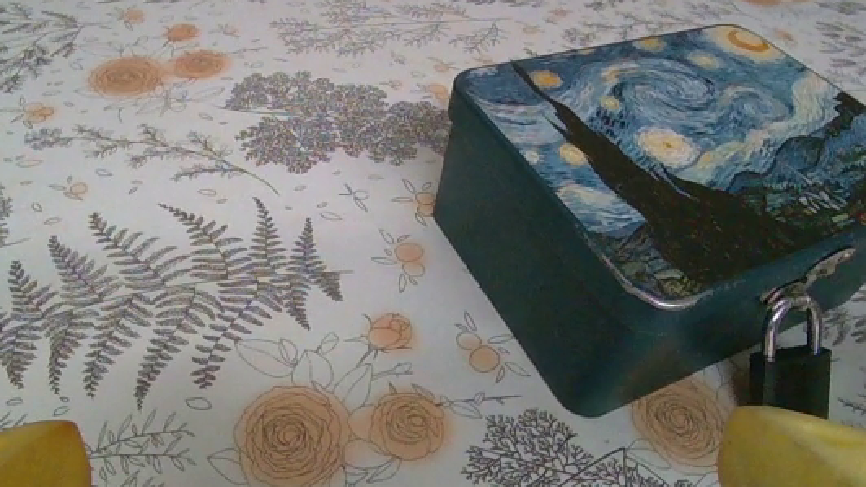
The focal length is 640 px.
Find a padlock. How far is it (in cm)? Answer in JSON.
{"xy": [791, 377], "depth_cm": 23.1}
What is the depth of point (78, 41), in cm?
38.2
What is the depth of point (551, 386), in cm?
24.4
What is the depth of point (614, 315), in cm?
19.7
